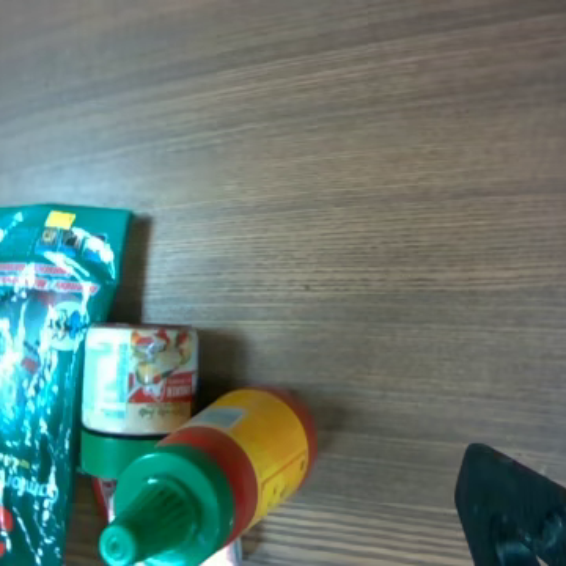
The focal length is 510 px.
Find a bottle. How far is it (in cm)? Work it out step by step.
Location: (197, 489)
Endpoints: (168, 435), (242, 533)
Span in pixels = sqrt((242 - 168)^2 + (533 - 435)^2) = 123 px
True span: about 4.4 cm
Distance = focal length * true span / span in pixels = 510 * 4.4 / 123 = 18.2 cm
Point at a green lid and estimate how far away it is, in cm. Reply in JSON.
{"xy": [170, 529], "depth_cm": 15.7}
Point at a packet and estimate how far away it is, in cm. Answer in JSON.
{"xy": [36, 280], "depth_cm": 34.3}
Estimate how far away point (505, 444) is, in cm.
26.6
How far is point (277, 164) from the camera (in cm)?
32.8
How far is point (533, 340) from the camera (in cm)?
26.7
